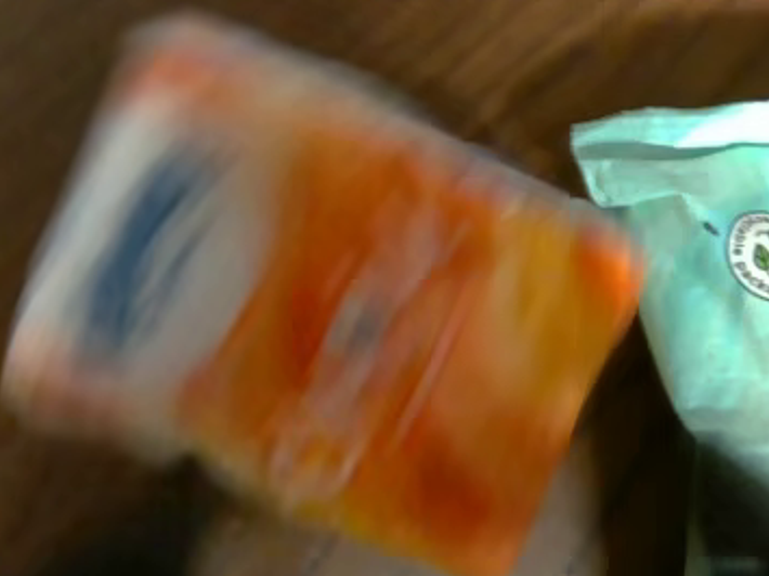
What gripper opening do I need for the orange snack packet? A rough figure will do.
7 centimetres
i need the depth for the orange snack packet
A rough figure will do.
9 centimetres
